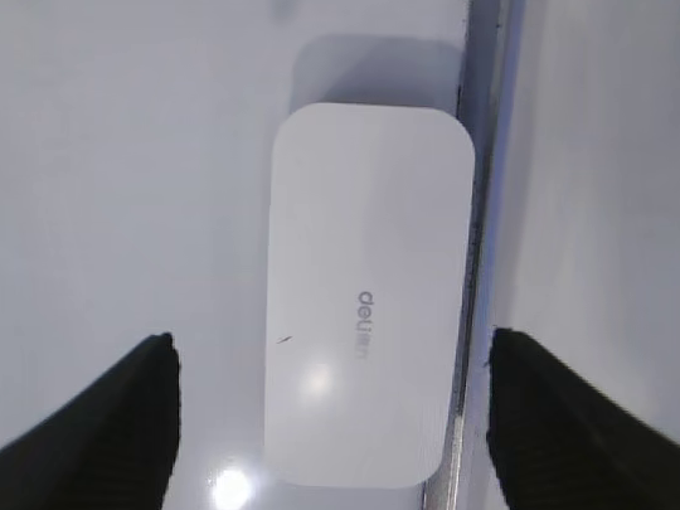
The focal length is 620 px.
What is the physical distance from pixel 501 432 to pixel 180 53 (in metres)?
0.161

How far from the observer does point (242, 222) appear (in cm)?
22.5

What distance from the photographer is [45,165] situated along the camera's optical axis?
0.720ft

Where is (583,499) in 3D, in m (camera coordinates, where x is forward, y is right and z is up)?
(0.082, 0.032, -0.032)

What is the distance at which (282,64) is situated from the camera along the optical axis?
209 millimetres

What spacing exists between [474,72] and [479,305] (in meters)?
0.088

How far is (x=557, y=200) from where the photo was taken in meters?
0.229

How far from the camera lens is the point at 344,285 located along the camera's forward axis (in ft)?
0.625

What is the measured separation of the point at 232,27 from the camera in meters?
0.206

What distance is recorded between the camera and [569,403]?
9.0 centimetres

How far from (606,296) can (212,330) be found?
0.152m

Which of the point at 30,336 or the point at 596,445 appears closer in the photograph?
the point at 596,445

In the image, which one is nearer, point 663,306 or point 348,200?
point 348,200

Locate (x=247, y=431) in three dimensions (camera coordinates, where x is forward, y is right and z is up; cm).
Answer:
(24.9, -3.7, -7.0)

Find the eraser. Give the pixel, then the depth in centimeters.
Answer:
(368, 294), 19.1 centimeters

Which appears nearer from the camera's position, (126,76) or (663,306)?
(126,76)

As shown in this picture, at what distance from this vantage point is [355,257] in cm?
18.8

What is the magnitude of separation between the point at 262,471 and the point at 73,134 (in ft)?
0.489
